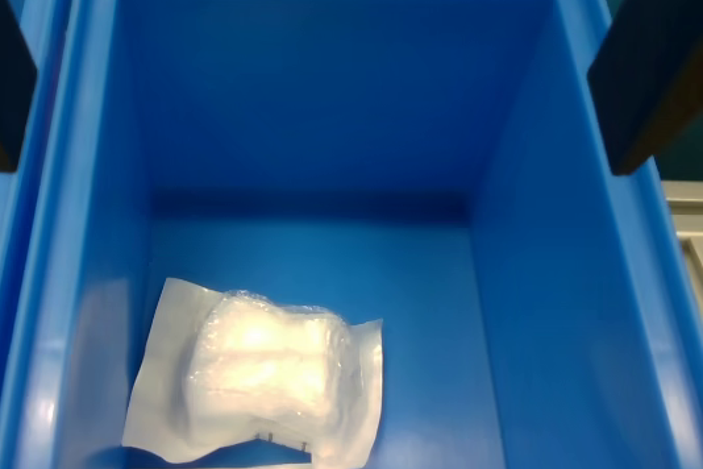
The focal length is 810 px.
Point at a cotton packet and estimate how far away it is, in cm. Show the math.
Pixel: (262, 377)
Opposite edges: (142, 363), (380, 411)
Apparent size = sqrt((380 - 142)^2 + (411 - 363)^2) = 243 px
Physical size ≈ 8.5 cm
Distance from the camera = focal length * physical size / apparent size = 810 * 8.5 / 243 = 28.3 cm
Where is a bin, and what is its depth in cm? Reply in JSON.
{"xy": [546, 244], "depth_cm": 25.3}
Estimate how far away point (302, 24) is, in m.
0.254
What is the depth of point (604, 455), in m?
0.211
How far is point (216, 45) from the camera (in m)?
0.261
